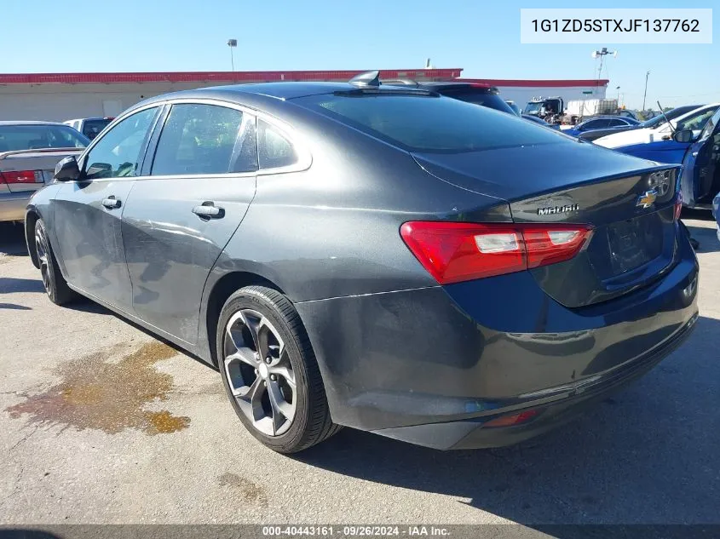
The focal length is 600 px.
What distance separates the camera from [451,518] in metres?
2.32

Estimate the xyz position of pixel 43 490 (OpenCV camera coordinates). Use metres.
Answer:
(-1.38, 0.96, 2.59)

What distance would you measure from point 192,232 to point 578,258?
71.3 inches

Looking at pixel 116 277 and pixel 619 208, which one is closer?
pixel 619 208

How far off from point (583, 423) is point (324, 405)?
1359mm

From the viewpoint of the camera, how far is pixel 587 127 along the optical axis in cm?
2167

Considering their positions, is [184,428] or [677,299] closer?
[677,299]

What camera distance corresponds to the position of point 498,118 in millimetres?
3254

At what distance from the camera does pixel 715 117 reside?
6969 mm

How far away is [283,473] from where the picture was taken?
2.65 m

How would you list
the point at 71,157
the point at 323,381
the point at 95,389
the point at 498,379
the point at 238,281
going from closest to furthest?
the point at 498,379
the point at 323,381
the point at 238,281
the point at 95,389
the point at 71,157

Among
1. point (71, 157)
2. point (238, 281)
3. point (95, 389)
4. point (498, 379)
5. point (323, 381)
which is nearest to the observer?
point (498, 379)

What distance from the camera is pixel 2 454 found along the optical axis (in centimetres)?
287

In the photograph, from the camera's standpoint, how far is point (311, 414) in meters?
2.47

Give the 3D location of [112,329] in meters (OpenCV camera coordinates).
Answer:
(-1.88, 0.45, 4.55)

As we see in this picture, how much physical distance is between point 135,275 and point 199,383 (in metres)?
0.75

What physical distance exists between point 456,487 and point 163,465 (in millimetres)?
1333

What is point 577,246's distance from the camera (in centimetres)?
213

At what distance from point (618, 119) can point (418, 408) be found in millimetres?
22761

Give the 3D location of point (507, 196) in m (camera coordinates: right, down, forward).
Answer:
(0.51, -0.25, 2.07)

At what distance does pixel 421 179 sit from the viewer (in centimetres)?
220

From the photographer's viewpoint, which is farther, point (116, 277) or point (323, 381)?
point (116, 277)

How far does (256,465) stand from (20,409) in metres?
1.55
